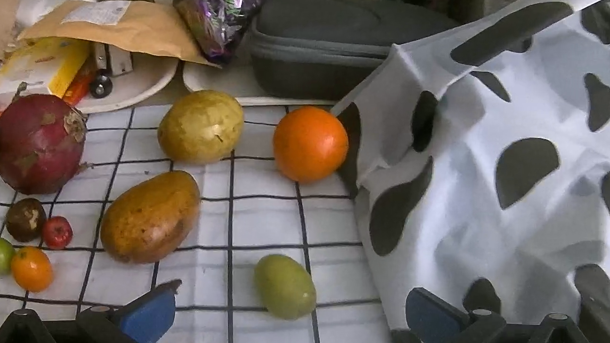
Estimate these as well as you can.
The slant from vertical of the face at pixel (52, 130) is 36 deg.
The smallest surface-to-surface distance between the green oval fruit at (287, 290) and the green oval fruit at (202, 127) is 8.3 centimetres.
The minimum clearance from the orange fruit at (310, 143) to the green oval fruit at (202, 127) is 2.2 centimetres.
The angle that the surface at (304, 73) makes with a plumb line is 2 deg.
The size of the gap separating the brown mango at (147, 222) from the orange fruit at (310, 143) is 5.6 centimetres.
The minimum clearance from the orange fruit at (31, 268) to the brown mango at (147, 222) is 4.1 centimetres.
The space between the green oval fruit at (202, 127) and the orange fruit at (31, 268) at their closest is 10.6 centimetres.
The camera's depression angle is 46 deg.
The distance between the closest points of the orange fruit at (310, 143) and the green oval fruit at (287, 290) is 6.6 centimetres.
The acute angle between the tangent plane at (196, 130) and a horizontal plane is 42 deg.
